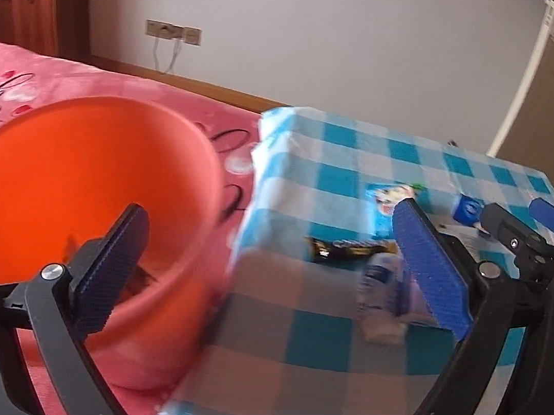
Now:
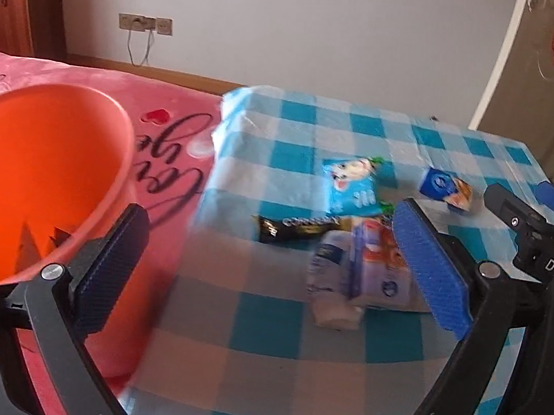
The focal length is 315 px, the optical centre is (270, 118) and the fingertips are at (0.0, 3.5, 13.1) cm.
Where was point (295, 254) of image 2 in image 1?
[344, 274]
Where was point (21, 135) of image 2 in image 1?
[72, 148]
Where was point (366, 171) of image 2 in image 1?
[408, 197]
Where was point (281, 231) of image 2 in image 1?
[332, 252]
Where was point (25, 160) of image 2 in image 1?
[74, 173]
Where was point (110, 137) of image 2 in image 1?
[159, 152]
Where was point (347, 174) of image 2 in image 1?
[391, 199]
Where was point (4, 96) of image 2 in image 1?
[57, 108]
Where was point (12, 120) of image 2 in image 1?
[60, 130]
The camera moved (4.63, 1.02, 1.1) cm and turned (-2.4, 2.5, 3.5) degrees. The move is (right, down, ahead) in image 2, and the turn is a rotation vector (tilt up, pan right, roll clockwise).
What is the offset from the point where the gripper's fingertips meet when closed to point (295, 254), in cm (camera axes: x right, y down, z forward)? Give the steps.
In image 1: (344, 274)
Lens distortion: too large to triangulate
Depth ≈ 28.2 cm
Right of the camera ≈ 2.4 cm
Down from the camera ≈ 13.1 cm
From the fingertips = (right, down, depth) − fingertips = (2.4, 13.1, 28.2) − (0.0, 3.5, 13.1) = (2.4, 9.6, 15.1) cm
Between the fingers? no
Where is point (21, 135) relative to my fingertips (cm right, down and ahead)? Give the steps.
In image 1: (72, 148)
Lens distortion: too large to triangulate
Depth ≈ 22.9 cm
Right of the camera ≈ -23.6 cm
Down from the camera ≈ 1.7 cm
From the fingertips = (right, down, depth) − fingertips = (-23.6, 1.7, 22.9) − (0.0, 3.5, 13.1) = (-23.6, -1.8, 9.8) cm
Between the fingers? no
